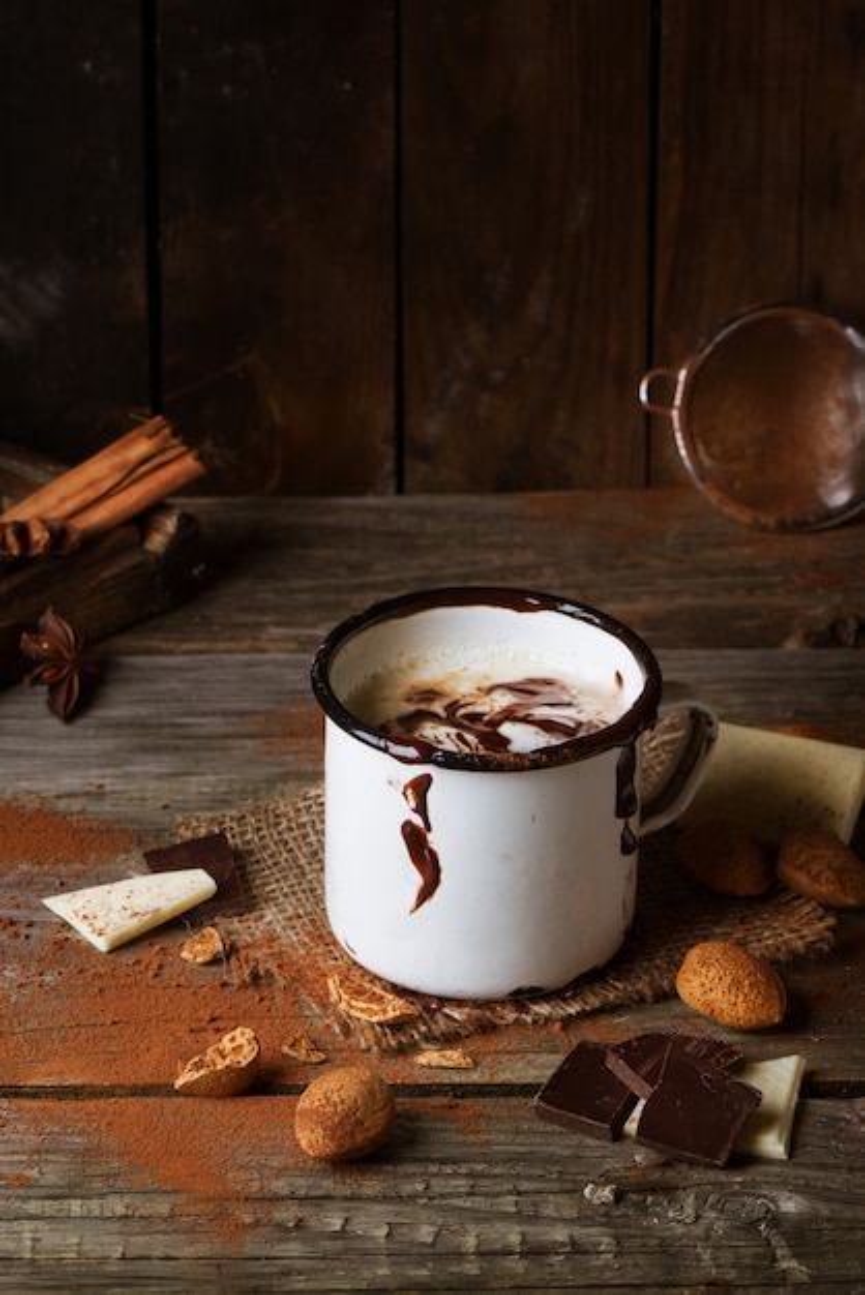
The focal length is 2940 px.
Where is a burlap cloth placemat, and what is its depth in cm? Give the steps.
Position in the image: (625, 979)
Edges: (228, 917), (824, 948)
Apparent size = √((824 − 228)² + (948 − 917)²) = 597 px
Physical size ≈ 14.3 cm
Depth = focal length × physical size / apparent size = 2940 × 14.3 / 597 = 70.4 cm
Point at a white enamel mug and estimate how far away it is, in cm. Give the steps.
Position in the image: (491, 787)
Edges: (462, 998), (516, 592)
Apparent size = √((516 − 462)² + (998 − 592)²) = 410 px
Physical size ≈ 9.3 cm
Depth = focal length × physical size / apparent size = 2940 × 9.3 / 410 = 66.7 cm
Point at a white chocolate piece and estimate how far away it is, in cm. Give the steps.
Position in the image: (768, 1111)
Edges: (623, 1136), (797, 1097)
Apparent size = √((797 − 623)² + (1136 − 1097)²) = 178 px
Physical size ≈ 3.9 cm
Depth = focal length × physical size / apparent size = 2940 × 3.9 / 178 = 64.4 cm
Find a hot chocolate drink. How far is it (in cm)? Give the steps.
Position in the image: (485, 704)
Edges: (348, 702), (625, 706)
Apparent size = √((625 − 348)² + (706 − 702)²) = 277 px
Physical size ≈ 6.6 cm
Depth = focal length × physical size / apparent size = 2940 × 6.6 / 277 = 70.1 cm
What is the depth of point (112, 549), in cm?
86.5
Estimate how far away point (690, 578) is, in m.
0.904
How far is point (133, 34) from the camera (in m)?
0.933
